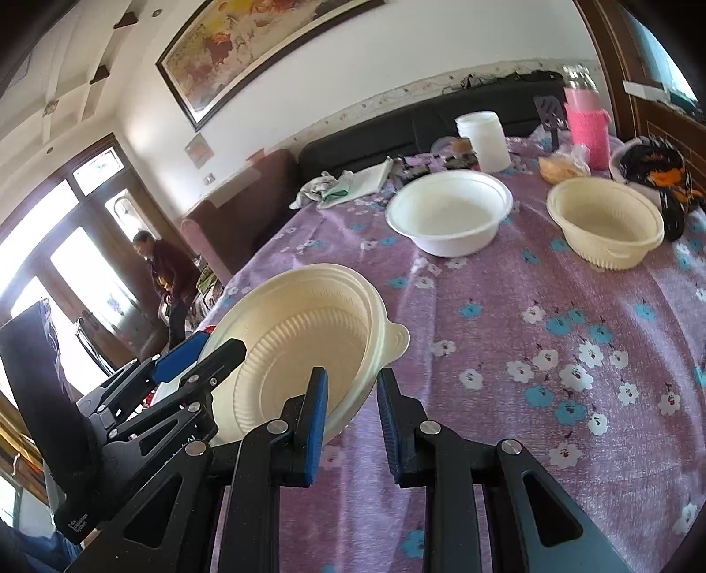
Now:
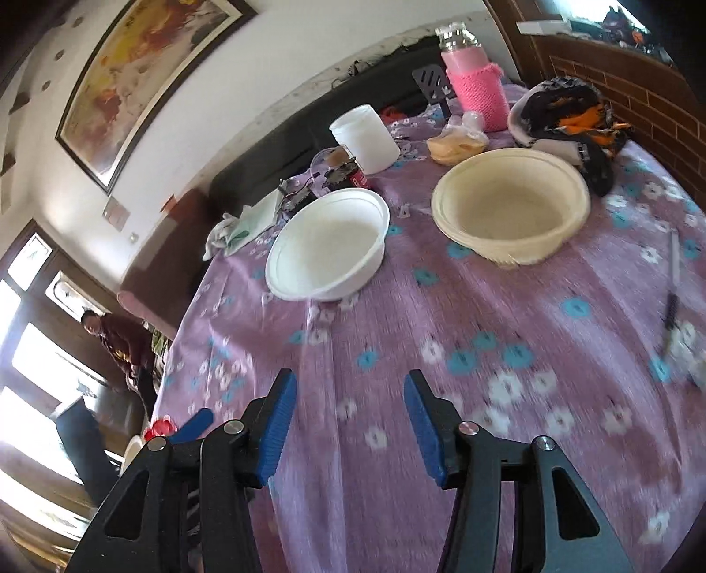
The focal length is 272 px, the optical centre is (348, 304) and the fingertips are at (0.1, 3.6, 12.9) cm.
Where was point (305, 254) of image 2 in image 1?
[422, 213]
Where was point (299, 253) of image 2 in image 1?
[420, 209]
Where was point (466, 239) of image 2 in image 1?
[575, 230]
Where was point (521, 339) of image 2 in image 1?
[604, 322]
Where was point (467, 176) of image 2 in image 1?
[575, 190]
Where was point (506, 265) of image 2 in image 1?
[596, 266]
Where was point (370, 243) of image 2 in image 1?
[488, 218]
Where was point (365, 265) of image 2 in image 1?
[483, 231]
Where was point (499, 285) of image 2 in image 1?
[591, 278]
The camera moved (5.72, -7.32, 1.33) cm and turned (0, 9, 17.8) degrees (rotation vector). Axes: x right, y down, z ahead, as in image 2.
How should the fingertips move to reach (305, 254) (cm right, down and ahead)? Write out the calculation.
In image 1: (422, 213)
Lens distortion: too large to triangulate
Depth by eye ≈ 33.2 cm
Right of the camera ≈ -5.4 cm
Down from the camera ≈ -6.3 cm
Offset = (right, down, depth) - fingertips = (-5.4, -6.3, 33.2) - (0.1, 3.6, 12.9) = (-5.5, -9.9, 20.3) cm
Would closing now pinch that exact spot? no
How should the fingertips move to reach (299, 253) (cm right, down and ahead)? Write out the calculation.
In image 1: (420, 209)
Lens distortion: too large to triangulate
Depth by eye ≈ 32.9 cm
Right of the camera ≈ -6.1 cm
Down from the camera ≈ -6.4 cm
Offset = (right, down, depth) - fingertips = (-6.1, -6.4, 32.9) - (0.1, 3.6, 12.9) = (-6.2, -10.0, 20.0) cm
Would closing now pinch that exact spot? no
